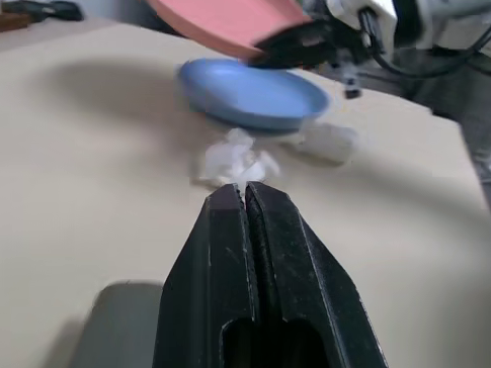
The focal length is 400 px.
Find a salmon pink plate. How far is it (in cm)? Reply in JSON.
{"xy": [220, 4], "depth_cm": 44.6}
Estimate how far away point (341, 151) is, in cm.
39.1
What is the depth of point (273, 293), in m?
0.061
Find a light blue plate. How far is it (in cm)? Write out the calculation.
Position in the image: (264, 97)
Edge pixels: (179, 81), (323, 112)
Apparent size = sqrt((323 - 179)^2 + (112 - 81)^2) = 147 px
Actual size ≈ 17.3 cm
Depth = focal length * actual size / apparent size = 400 * 17.3 / 147 = 47.1 cm
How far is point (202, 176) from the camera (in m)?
0.327
